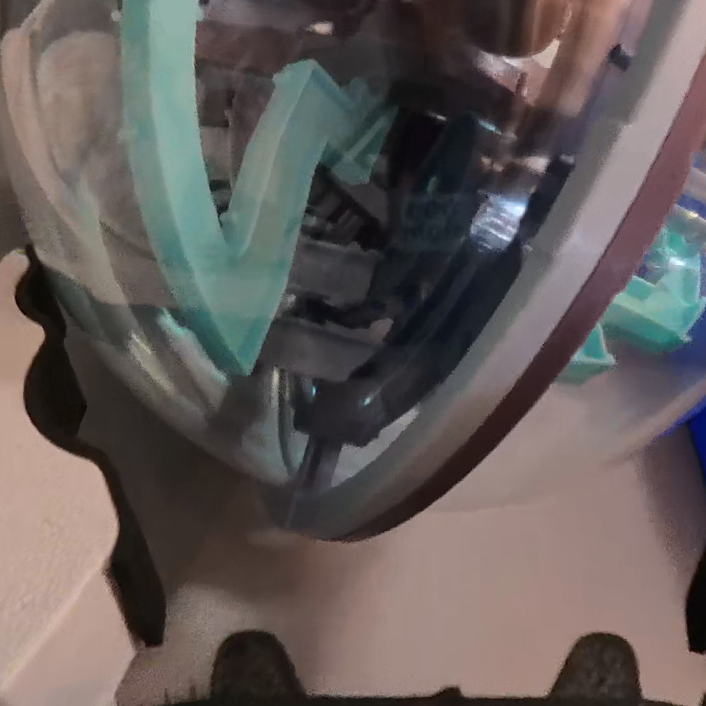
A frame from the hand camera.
- What is the depth value of the maze ball @ (405,36)?
- 7.4 centimetres.
- Who's closer to the camera, the spot at pixel (348,238) or the spot at pixel (689,574)?
- The spot at pixel (348,238).
- Which is farther out, the spot at pixel (8,656) or the spot at pixel (622,481)?
- The spot at pixel (622,481).
- From the camera, how far is the spot at pixel (177,494)?
- 17.3 centimetres.
- Measure the straight-line distance from the spot at pixel (348,238) to the maze ball @ (405,36).
- 2.4 centimetres.
